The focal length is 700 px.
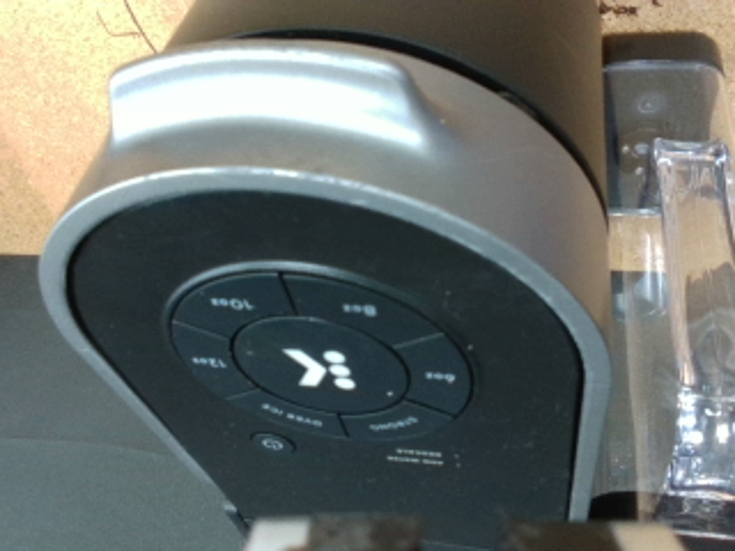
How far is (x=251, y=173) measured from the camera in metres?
0.11

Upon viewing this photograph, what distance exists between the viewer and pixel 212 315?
143 millimetres

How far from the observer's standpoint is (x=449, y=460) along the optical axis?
179 mm

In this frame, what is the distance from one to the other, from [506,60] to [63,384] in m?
0.55

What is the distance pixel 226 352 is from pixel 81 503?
0.42 m

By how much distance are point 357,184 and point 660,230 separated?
0.640 feet

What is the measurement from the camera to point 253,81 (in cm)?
10.9

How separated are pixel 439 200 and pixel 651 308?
0.613 ft

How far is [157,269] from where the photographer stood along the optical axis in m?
0.14

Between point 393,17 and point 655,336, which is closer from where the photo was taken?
point 393,17

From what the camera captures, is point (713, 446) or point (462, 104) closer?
point (462, 104)

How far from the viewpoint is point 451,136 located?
0.376ft

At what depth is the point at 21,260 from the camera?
2.290 feet

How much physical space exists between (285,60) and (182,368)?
8.6 cm

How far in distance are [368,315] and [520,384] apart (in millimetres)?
36

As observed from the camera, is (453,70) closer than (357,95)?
No

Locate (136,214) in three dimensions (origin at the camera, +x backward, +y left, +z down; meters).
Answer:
(-0.122, 0.042, -0.010)

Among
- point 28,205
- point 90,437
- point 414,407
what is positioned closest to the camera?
point 414,407

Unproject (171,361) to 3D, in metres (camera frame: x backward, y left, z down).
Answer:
(-0.163, 0.048, 0.020)

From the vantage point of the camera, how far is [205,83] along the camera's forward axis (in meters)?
0.11

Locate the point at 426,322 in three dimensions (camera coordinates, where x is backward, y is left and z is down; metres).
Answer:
(-0.132, -0.009, 0.009)

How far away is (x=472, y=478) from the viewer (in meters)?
0.19

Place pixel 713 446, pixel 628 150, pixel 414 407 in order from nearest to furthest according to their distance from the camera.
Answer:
pixel 414 407 → pixel 713 446 → pixel 628 150
